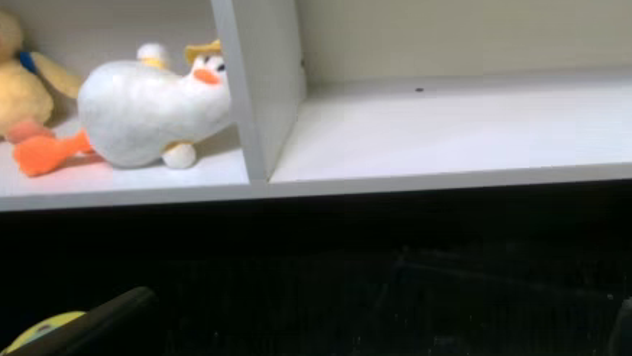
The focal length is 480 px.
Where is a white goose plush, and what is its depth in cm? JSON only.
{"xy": [151, 112], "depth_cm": 31.8}
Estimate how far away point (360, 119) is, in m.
0.403
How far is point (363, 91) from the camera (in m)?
0.458
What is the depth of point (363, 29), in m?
0.459
